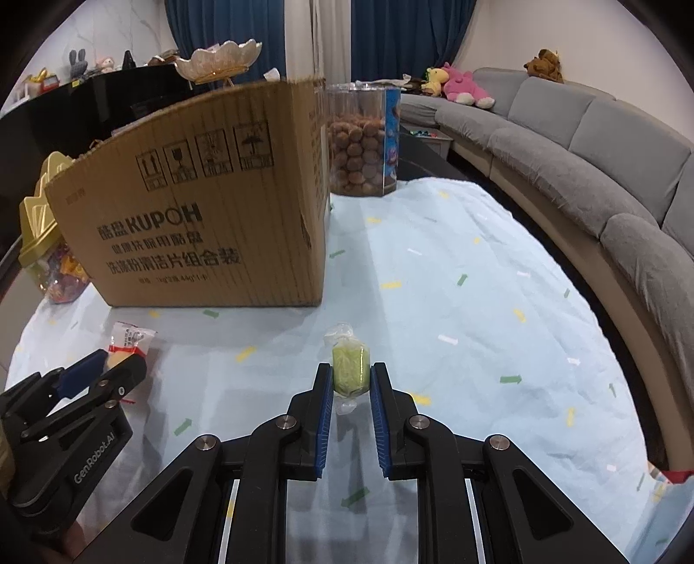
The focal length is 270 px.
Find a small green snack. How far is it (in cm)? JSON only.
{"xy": [350, 359], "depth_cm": 11.4}
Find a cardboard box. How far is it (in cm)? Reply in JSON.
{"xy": [203, 202], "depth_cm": 12.6}
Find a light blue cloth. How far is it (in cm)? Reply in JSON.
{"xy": [449, 292], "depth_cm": 20.3}
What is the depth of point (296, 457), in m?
0.063
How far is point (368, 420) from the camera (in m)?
0.137
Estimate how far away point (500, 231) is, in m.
0.263
